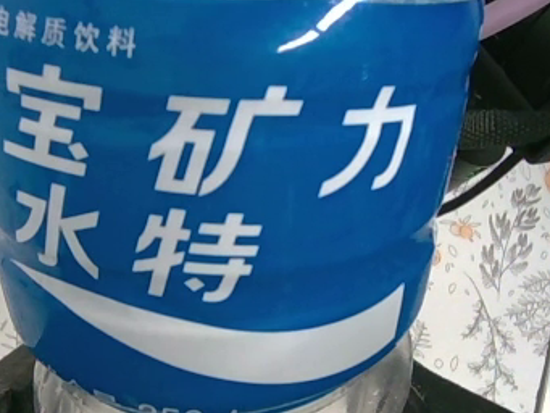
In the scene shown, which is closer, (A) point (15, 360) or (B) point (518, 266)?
(A) point (15, 360)

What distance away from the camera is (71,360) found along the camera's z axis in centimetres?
7.1

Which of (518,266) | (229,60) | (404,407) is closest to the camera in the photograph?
(229,60)

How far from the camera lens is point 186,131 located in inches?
2.22

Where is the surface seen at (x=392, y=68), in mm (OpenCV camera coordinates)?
(11, -13, 60)

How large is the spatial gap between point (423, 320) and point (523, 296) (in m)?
0.082

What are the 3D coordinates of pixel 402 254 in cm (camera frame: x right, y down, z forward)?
(1.4, 0.6, 7.4)

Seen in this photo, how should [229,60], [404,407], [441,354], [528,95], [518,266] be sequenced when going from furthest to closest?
[518,266]
[441,354]
[528,95]
[404,407]
[229,60]

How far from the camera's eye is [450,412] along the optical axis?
90mm

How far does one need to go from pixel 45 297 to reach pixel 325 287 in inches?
1.22

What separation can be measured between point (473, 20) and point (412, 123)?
1.5 centimetres

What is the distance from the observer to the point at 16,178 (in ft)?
0.206

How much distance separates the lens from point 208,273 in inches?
2.47

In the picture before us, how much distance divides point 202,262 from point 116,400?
2.4cm

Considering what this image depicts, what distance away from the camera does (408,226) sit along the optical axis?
0.073 metres

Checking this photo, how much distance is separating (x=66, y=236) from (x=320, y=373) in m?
0.033

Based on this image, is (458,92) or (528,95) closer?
(458,92)

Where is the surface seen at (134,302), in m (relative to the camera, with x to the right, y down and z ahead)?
(-0.015, 0.010, 0.065)

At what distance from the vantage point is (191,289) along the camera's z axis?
0.208 feet

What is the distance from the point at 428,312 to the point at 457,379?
0.163ft

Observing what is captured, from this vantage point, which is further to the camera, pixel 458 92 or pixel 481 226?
pixel 481 226

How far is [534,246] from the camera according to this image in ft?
1.628

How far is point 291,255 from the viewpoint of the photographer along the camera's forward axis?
64mm
